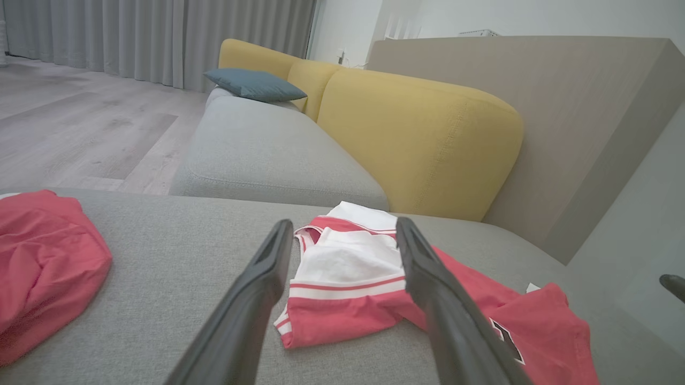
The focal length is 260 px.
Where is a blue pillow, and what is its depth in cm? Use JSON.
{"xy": [260, 86], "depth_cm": 155.7}
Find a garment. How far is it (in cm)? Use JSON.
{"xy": [348, 297], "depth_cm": 26.4}
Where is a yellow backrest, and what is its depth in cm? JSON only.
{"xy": [431, 134], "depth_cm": 70.8}
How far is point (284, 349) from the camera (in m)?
0.22
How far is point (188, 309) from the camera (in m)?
0.23
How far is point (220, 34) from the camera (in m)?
3.03
